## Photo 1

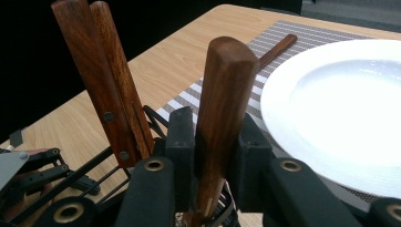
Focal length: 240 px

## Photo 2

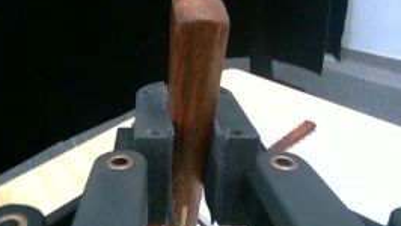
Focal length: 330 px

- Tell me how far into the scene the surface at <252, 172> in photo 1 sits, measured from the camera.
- 0.075m
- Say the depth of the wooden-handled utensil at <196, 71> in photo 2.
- 0.073m
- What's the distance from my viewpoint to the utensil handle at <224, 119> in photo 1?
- 0.073m
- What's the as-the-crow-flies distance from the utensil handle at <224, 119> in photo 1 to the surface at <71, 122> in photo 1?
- 0.396m
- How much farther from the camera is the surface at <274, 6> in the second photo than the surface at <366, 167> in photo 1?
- 1.337m
